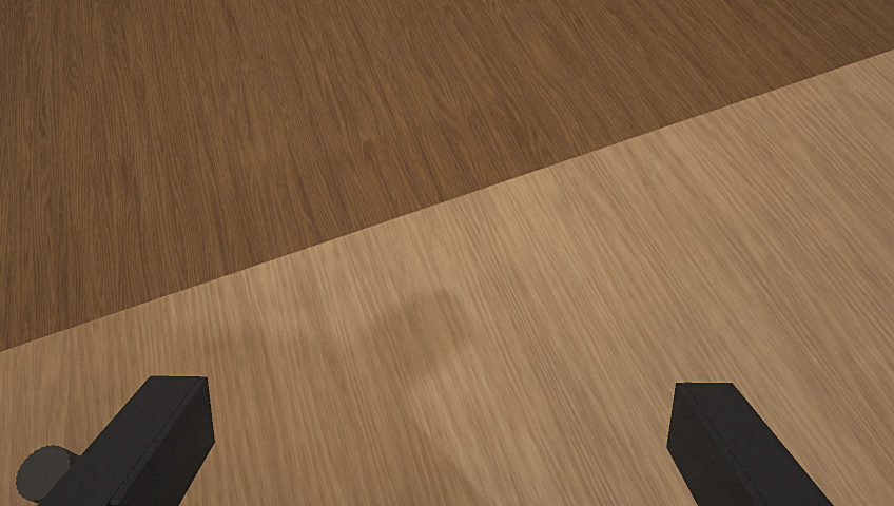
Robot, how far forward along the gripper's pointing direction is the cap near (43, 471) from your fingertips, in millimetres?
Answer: roughly 74 mm
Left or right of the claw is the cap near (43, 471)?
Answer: left
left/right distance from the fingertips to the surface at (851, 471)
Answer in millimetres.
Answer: right: 150 mm
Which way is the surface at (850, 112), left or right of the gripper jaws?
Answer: right
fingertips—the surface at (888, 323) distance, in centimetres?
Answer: roughly 21.7 cm
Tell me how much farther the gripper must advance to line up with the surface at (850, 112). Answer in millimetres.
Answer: roughly 203 mm
